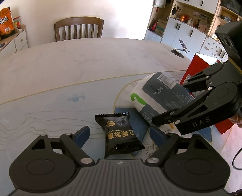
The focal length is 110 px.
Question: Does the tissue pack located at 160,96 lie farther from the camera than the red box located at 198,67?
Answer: no

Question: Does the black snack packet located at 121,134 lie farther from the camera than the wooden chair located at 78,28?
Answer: no

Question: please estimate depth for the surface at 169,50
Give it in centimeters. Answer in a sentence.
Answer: The surface at 169,50 appears at a camera distance of 52.4 centimeters.

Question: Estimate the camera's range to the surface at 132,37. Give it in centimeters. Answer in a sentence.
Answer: The surface at 132,37 has a depth from the camera of 119.6 centimeters.

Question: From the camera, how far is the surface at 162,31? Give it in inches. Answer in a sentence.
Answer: Seen from the camera, the surface at 162,31 lies at a depth of 86.4 inches.

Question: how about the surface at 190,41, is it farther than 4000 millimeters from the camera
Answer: no

